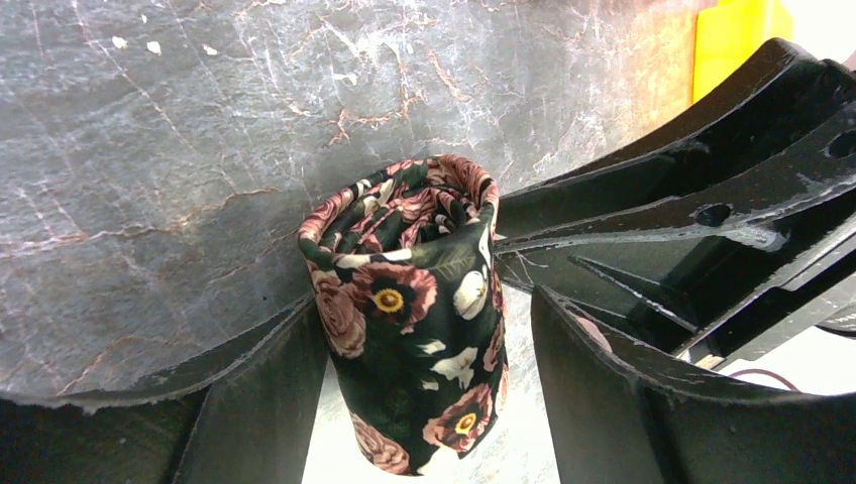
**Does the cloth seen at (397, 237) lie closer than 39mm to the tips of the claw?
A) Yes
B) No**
A)

